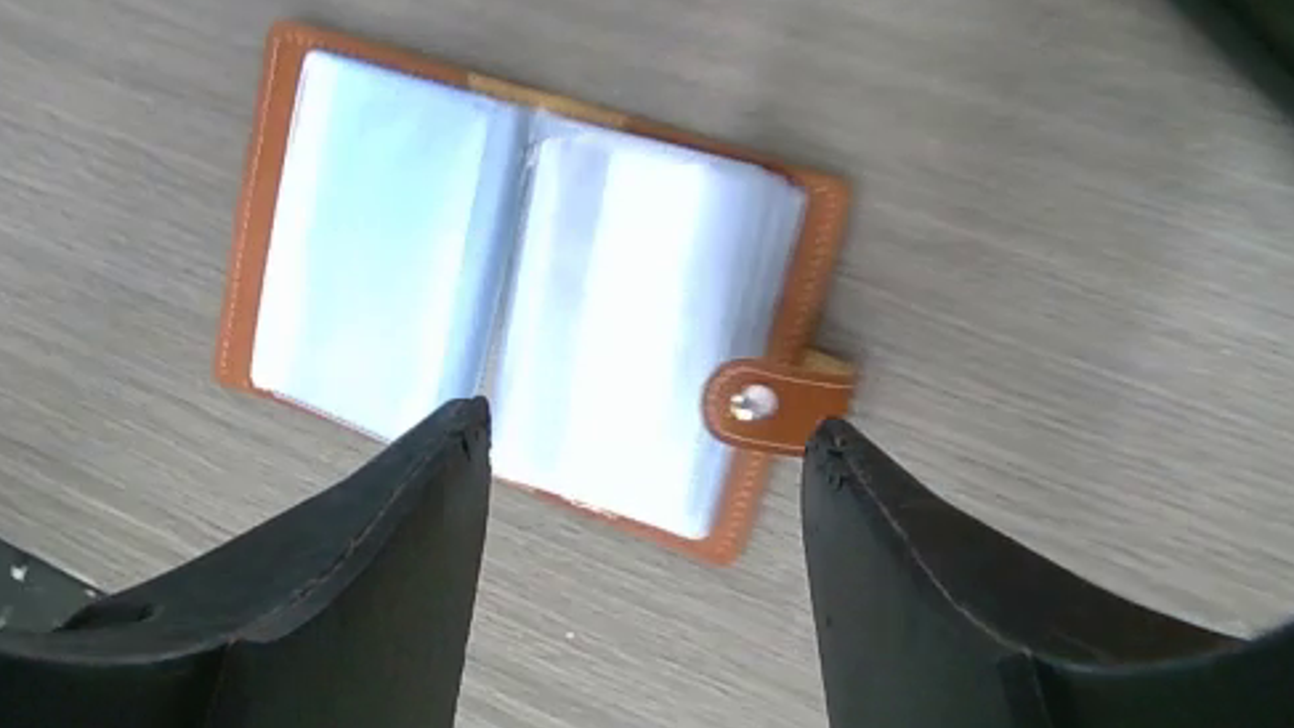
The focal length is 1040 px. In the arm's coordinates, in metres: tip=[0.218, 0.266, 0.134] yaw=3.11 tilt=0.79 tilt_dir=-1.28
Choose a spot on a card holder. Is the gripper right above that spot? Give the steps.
Card holder: at (771, 391)
Going straight down, the gripper lands at: (785, 331)
Error right in the image ≈ 0.001 m
Error up in the image ≈ -0.011 m
Image right, in the arm's axes = (cos(yaw), sin(yaw)) = (cos(3.11), sin(3.11)) = (-1.000, 0.032)
Image up, in the arm's axes = (-sin(yaw), cos(yaw)) = (-0.032, -1.000)
Move = error right * image right + error up * image up = 0.001 * (-1.000, 0.032) + (-0.011) * (-0.032, -1.000) = (-0.001, 0.011) m
Goal = tip + move = (0.218, 0.266) + (-0.001, 0.011) = (0.217, 0.277) m
Distance to move = sqrt((-0.001)^2 + 0.011^2) = 0.011 m
Lined up (within 0.02 m)? 0.011 < 0.02, so yes
